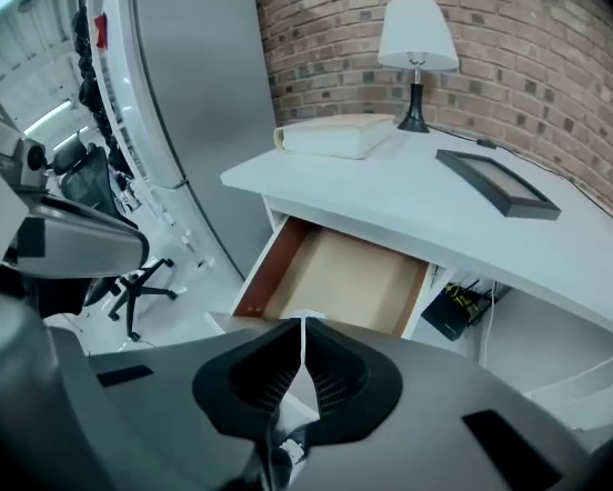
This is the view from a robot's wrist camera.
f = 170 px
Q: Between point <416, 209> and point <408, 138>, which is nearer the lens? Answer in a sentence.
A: Between point <408, 138> and point <416, 209>, the one more in the foreground is point <416, 209>.
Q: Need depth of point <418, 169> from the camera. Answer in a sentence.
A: The range from the camera to point <418, 169> is 6.9 inches.
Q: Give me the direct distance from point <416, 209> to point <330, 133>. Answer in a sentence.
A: The straight-line distance between point <416, 209> and point <330, 133> is 6.4 inches.
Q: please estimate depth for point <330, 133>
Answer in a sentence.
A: The estimated depth of point <330, 133> from the camera is 8.0 inches.
